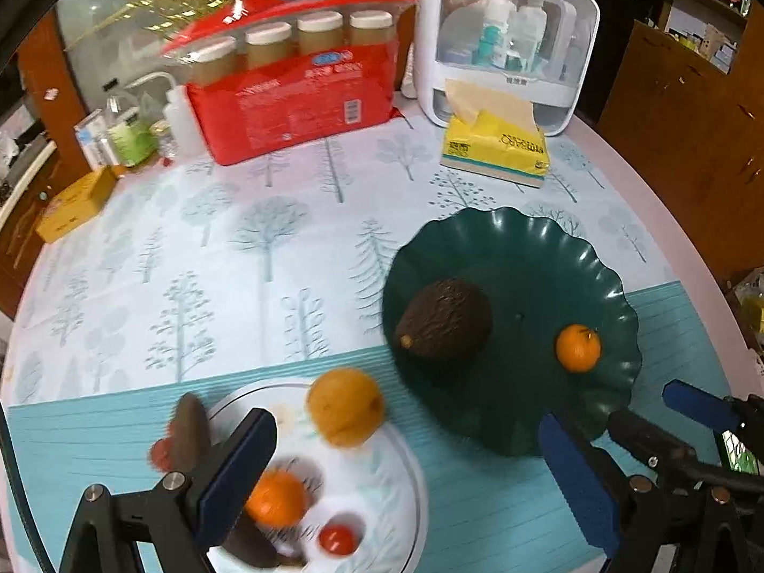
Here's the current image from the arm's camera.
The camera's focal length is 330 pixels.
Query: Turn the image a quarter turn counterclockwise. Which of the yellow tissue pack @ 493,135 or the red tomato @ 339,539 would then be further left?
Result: the yellow tissue pack
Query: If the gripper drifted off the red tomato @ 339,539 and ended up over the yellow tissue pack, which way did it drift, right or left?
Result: right
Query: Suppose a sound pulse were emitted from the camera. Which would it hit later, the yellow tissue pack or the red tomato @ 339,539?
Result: the yellow tissue pack
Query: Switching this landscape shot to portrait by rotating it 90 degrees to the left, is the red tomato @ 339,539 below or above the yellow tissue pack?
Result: below
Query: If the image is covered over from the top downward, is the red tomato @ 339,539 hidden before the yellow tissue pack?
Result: no
